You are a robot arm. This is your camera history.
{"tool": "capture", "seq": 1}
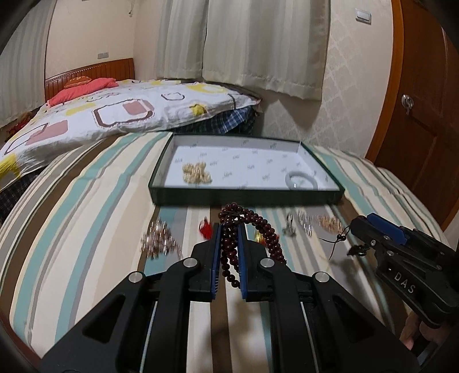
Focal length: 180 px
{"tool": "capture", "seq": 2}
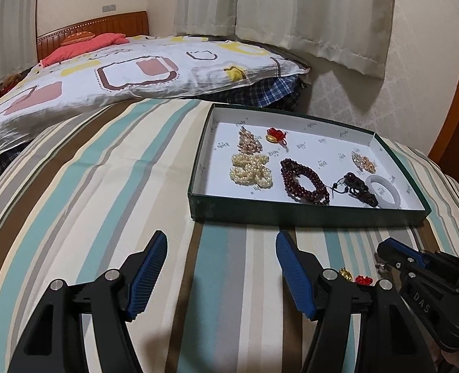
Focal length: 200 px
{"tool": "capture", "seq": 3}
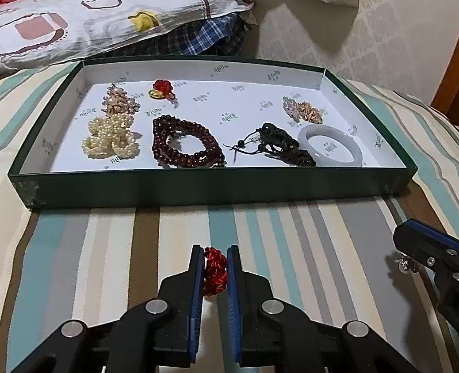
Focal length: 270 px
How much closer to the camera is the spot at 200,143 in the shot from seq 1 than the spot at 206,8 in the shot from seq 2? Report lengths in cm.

53.1cm.

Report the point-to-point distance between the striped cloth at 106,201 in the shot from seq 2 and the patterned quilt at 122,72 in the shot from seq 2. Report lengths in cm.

~51.4cm.

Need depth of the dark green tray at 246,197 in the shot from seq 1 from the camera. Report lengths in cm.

~25.6cm.

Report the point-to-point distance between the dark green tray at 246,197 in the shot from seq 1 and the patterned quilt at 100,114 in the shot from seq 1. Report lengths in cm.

~67.7cm.

